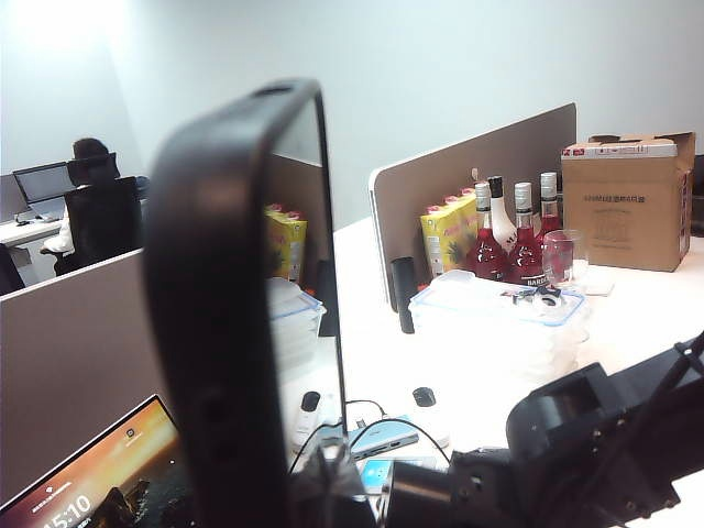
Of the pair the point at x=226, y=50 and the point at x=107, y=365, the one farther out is the point at x=226, y=50.
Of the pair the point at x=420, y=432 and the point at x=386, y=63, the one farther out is the point at x=386, y=63.
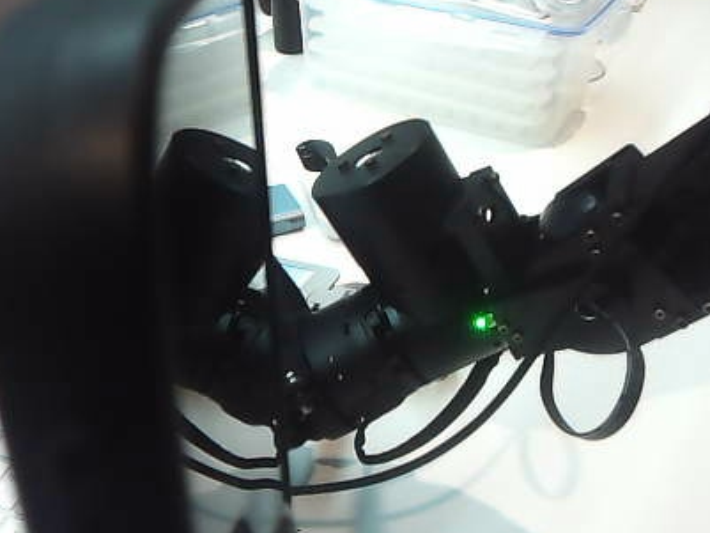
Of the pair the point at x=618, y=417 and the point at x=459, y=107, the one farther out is the point at x=459, y=107.
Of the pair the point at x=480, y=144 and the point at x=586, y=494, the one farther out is the point at x=480, y=144.
